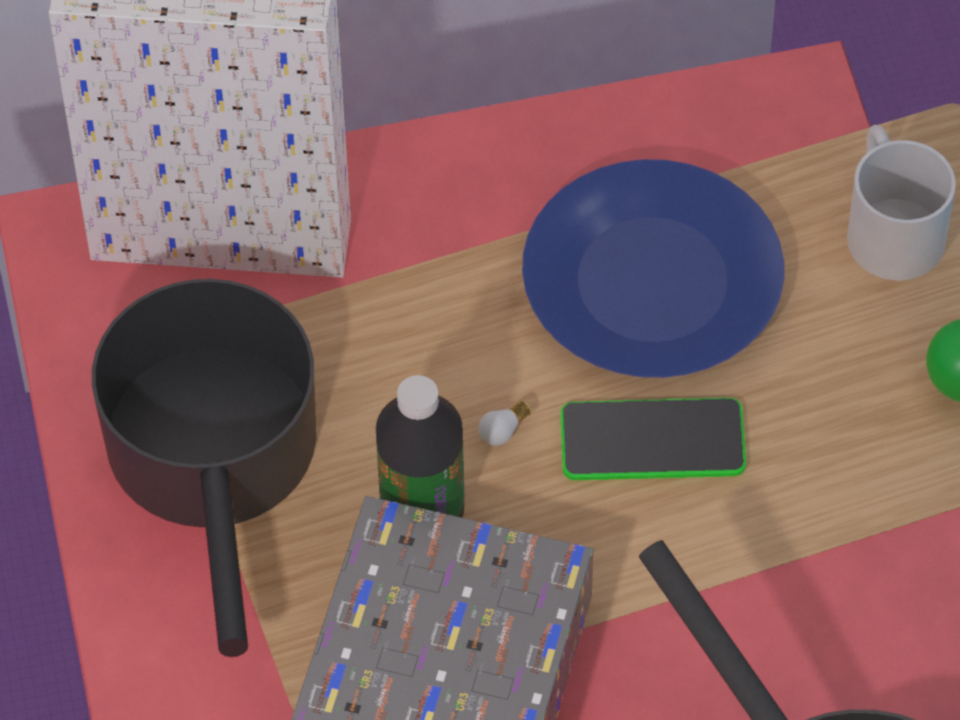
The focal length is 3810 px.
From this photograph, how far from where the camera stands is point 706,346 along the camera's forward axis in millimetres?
3008

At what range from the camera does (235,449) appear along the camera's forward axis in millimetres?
2971

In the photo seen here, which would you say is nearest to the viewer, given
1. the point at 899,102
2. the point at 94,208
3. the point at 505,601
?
the point at 505,601

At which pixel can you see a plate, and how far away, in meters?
(653,268), 3.058 meters

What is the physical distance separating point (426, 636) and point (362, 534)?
0.099 meters

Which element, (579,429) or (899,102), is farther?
(899,102)

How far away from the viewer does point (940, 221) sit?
300.3 cm

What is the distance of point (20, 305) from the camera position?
10.006 feet

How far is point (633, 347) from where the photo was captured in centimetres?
301.4

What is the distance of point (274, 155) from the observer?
115.13 inches

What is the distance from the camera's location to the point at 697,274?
120.25 inches

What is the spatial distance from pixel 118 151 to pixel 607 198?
0.410 m

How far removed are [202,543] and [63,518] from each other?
0.111 metres

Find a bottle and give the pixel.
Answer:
[421, 449]

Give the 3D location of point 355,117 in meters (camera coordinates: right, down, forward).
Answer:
(-0.114, -0.221, 3.482)

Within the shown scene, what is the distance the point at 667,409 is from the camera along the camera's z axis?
2.982m

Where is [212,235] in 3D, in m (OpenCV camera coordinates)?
(-0.212, -0.099, 3.026)

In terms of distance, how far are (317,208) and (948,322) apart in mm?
510
